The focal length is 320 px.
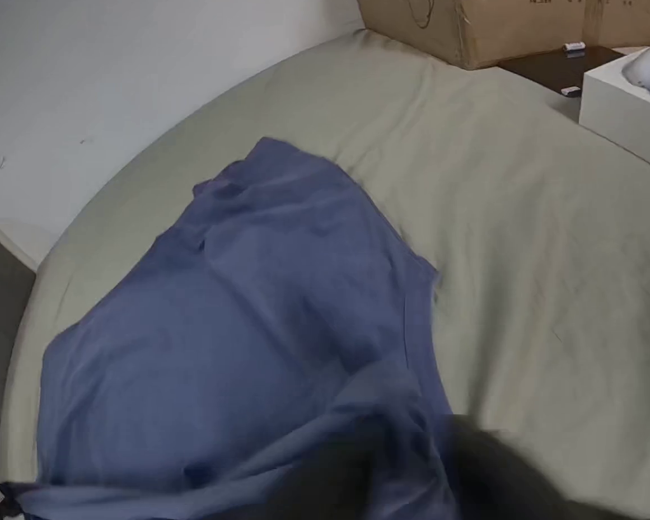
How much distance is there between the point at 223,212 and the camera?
0.34m

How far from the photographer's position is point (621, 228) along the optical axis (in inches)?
6.67

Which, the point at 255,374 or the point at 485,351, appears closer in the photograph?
the point at 485,351

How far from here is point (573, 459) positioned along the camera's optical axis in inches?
4.28

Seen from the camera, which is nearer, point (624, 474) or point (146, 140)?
point (624, 474)

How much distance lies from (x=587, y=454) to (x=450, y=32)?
562mm

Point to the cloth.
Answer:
(407, 440)

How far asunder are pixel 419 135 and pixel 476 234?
0.523 feet

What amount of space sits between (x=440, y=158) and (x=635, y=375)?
25.5 centimetres

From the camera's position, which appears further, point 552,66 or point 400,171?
point 552,66

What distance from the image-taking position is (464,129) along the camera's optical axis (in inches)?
12.08

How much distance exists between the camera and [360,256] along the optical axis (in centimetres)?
24.8

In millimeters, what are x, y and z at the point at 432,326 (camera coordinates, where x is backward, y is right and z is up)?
(-196, 69, -44)

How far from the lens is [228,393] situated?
21.9 cm

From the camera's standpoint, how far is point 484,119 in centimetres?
30.7

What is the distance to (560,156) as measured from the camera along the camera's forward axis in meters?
0.23

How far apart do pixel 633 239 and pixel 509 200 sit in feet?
0.36

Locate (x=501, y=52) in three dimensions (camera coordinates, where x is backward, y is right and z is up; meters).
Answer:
(-0.385, 0.253, 0.344)
